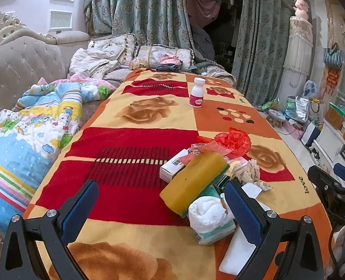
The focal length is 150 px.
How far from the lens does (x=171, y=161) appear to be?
0.27 meters

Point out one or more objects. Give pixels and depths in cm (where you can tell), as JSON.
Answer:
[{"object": "white tissue wad", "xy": [206, 214], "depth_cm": 15.2}, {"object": "rose-patterned blanket", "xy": [129, 152], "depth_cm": 31.2}, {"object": "yellow-green sponge", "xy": [194, 181], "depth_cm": 18.2}, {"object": "red plastic bag", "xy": [233, 141], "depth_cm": 28.9}, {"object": "pink label", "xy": [196, 101], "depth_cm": 53.0}, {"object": "cartoon quilt", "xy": [24, 132]}]

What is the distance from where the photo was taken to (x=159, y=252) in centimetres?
16.0

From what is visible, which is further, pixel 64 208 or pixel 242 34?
pixel 242 34

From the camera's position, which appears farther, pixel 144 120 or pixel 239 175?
pixel 144 120

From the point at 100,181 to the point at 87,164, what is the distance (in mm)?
57

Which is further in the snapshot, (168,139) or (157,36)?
(157,36)

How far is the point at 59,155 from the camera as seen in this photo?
0.28 meters

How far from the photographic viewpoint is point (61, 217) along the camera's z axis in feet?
0.19

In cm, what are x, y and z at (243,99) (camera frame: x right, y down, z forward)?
(37.8, -21.4, 71.9)

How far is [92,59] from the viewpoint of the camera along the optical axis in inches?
52.34

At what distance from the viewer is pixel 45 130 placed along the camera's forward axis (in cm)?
46.2

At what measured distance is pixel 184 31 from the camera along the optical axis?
145.1 cm

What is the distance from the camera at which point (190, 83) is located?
80.3 centimetres

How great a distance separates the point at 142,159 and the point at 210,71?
1.45 metres

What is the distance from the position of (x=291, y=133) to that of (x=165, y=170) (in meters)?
2.06

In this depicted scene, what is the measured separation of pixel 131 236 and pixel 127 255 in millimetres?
29

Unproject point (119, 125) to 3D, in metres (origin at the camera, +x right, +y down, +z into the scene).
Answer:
(-0.143, -0.040, 0.391)
